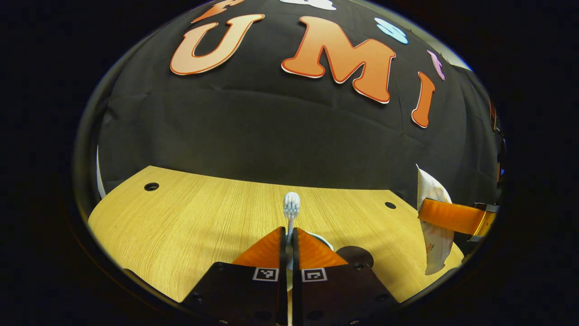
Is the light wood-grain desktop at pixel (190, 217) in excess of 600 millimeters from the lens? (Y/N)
N
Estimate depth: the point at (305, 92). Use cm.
36.0 centimeters
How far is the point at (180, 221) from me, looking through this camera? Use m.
0.241 meters
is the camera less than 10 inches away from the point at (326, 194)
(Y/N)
N
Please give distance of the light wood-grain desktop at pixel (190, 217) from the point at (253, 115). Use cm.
34.5 centimeters
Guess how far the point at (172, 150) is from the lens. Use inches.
15.2 inches
